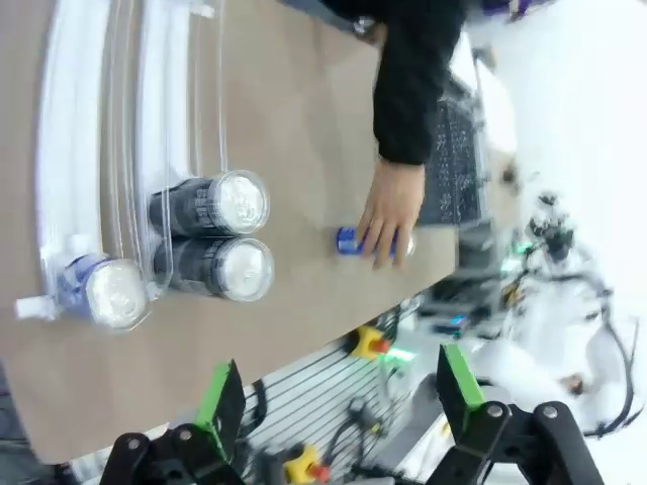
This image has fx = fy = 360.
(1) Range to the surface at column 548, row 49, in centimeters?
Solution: 342
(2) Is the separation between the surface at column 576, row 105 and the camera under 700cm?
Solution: yes
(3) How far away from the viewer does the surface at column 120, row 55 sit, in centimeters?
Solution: 32
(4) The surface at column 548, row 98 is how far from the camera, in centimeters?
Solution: 360
